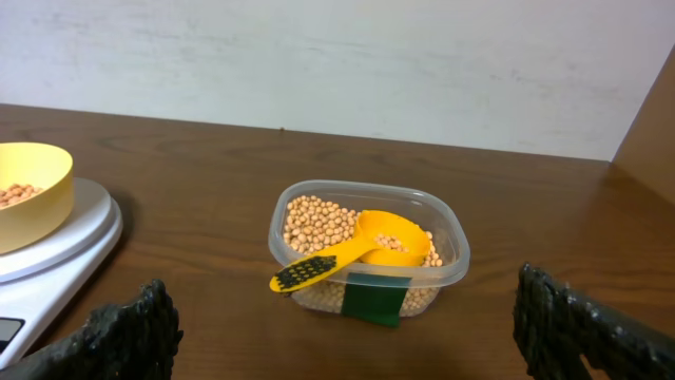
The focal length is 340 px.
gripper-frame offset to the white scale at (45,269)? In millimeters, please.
left by 228 mm, down by 98 mm, forward by 143 mm

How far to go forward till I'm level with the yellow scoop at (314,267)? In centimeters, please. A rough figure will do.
11 cm

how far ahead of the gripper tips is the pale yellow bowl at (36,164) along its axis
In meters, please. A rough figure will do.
0.22 m

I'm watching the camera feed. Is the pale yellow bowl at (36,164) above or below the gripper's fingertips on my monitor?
above

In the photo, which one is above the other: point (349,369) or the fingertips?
the fingertips

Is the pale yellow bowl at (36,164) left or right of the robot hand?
left

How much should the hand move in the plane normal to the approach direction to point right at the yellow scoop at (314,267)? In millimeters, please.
left by 13 mm, down by 69 mm

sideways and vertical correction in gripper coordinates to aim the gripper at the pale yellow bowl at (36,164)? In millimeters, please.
left by 274 mm, down by 38 mm

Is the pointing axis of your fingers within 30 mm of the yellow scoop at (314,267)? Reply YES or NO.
NO

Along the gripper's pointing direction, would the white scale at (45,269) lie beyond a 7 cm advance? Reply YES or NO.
YES

